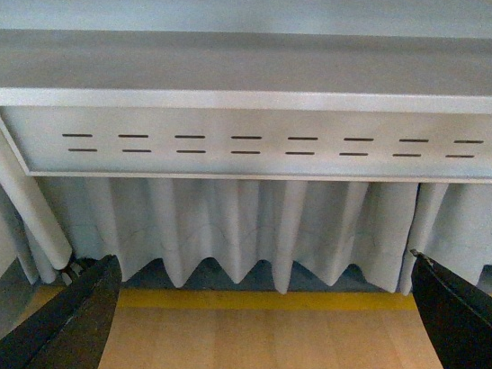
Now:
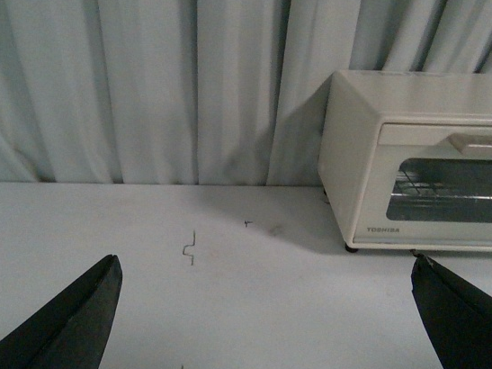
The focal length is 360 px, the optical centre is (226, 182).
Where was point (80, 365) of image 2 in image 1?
on the gripper
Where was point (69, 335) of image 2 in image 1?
on the gripper
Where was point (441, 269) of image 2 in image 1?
on the gripper
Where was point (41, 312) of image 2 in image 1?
on the gripper
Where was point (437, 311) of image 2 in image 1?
on the gripper
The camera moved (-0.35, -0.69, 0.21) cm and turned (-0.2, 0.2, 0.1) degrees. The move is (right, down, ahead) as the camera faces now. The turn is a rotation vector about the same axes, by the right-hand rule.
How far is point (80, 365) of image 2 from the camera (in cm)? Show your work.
Match in image 1: it moves with the camera, so can't triangulate
Depth by eye ≈ 7.9 cm
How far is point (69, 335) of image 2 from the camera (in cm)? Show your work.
Match in image 1: it moves with the camera, so can't triangulate
Depth by eye ≈ 7.3 cm
